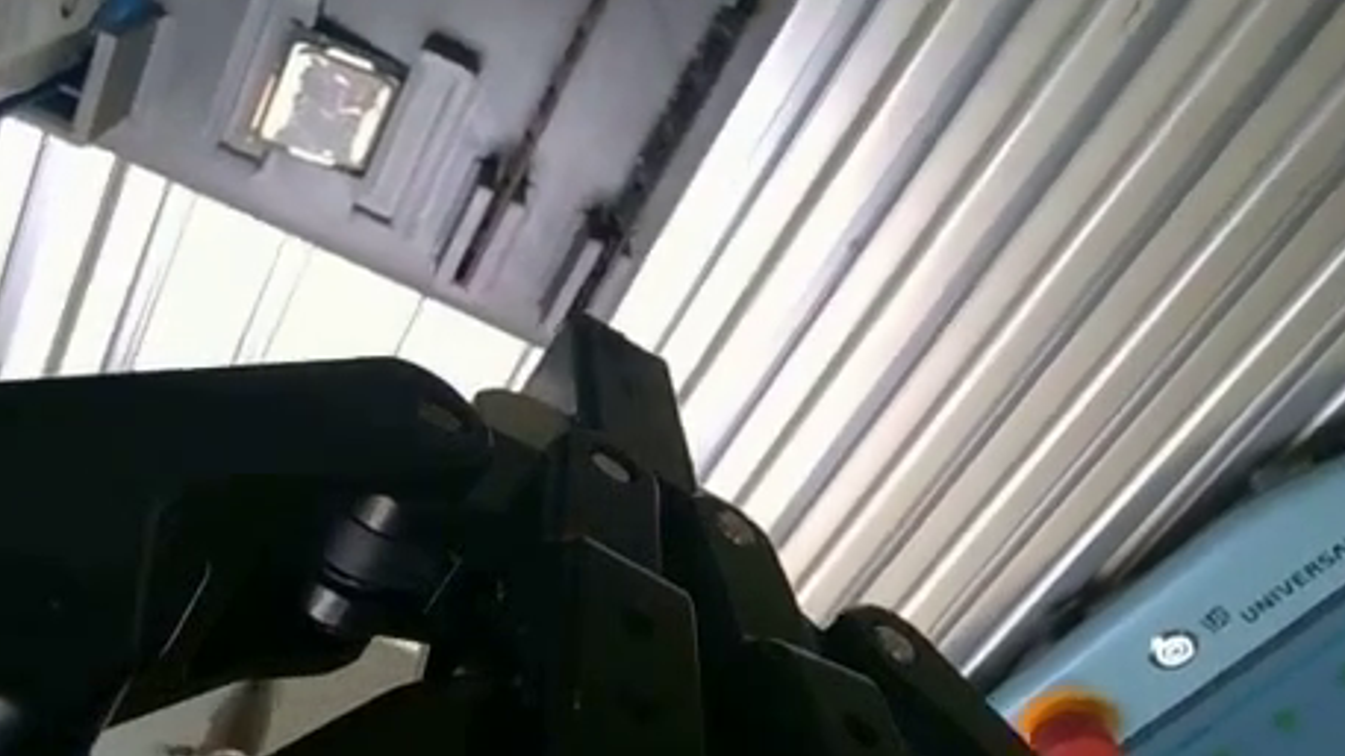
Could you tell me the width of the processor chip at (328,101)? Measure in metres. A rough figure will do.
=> About 0.03 m across.
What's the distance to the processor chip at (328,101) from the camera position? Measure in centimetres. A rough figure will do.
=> Depth: 33 cm.
